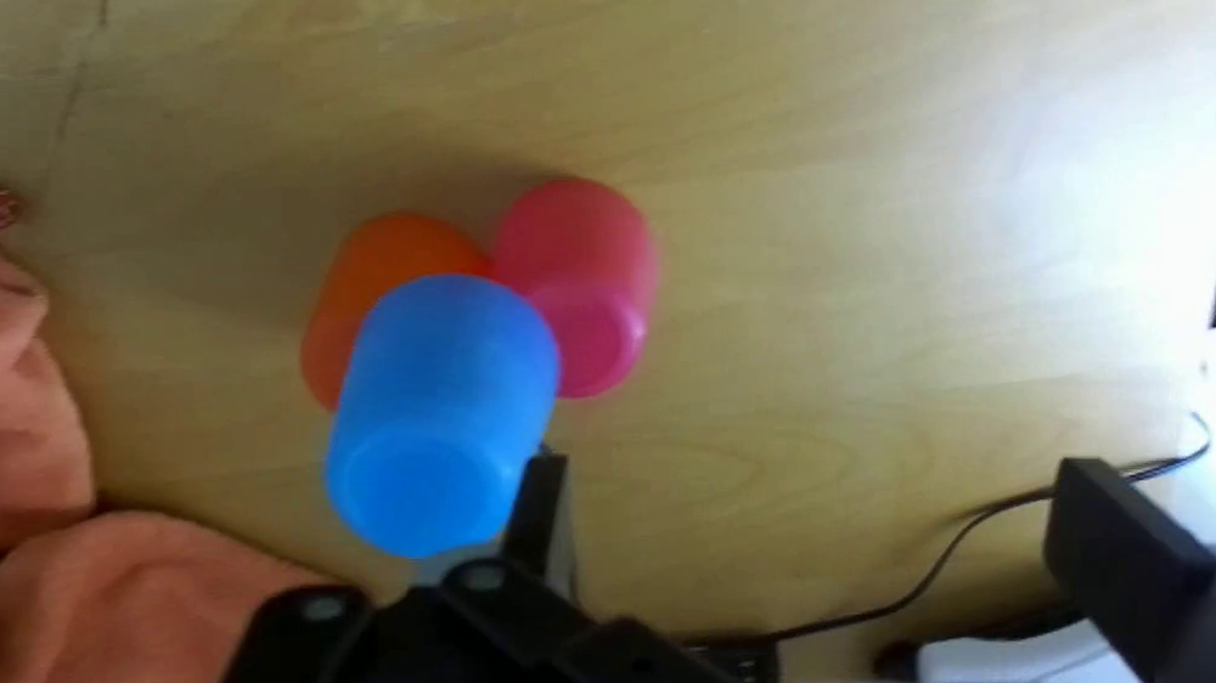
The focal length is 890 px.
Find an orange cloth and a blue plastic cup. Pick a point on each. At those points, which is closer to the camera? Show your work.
Orange cloth: pixel (50, 621), depth ≈ 40.7 cm
Blue plastic cup: pixel (455, 360), depth ≈ 27.7 cm
Compare the depths: 27.7 < 40.7
Closer: blue plastic cup
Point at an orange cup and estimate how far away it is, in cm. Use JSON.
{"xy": [401, 248], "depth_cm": 37.1}
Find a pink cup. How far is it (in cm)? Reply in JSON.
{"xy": [574, 257], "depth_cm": 33.5}
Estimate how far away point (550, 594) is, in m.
0.111
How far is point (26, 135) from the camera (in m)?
0.374
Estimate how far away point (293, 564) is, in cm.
48.5
